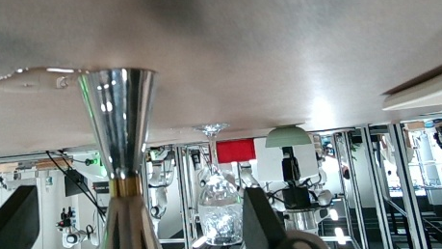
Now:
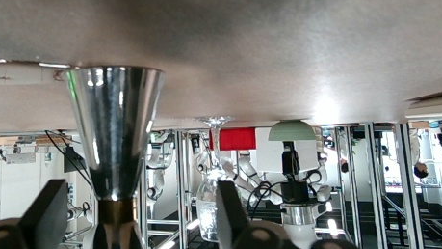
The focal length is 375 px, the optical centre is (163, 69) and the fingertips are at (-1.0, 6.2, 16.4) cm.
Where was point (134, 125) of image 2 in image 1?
[136, 116]
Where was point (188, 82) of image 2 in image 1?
[183, 84]
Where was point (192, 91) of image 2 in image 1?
[187, 94]
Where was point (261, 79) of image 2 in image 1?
[253, 77]
